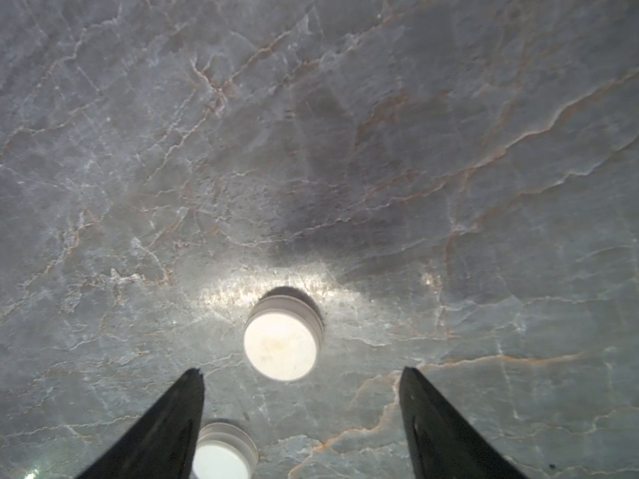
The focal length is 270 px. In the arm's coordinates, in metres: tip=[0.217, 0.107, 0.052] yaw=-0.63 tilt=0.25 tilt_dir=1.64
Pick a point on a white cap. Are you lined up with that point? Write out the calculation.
White cap: pixel (282, 330)
Where the gripper would land: (312, 329)
Offset right in the picture: about -0.014 m
Offset up in the picture: about -0.001 m
Picture right, in the arm's axes = (cos(yaw), sin(yaw)) = (cos(-0.63), sin(-0.63)) = (0.808, -0.589)
Picture up, in the arm's axes = (-sin(yaw), cos(yaw)) = (0.589, 0.808)
Move = offset right * picture right + offset up * picture up = -0.014 * (0.808, -0.589) + (-0.001) * (0.589, 0.808) = (-0.012, 0.007) m
Target = tip + move = (0.217, 0.107) + (-0.012, 0.007) = (0.205, 0.114) m
Length of the move = sqrt((-0.012)^2 + 0.007^2) = 0.014 m
Lined up (within 0.02 m)? 0.014 < 0.02, so yes
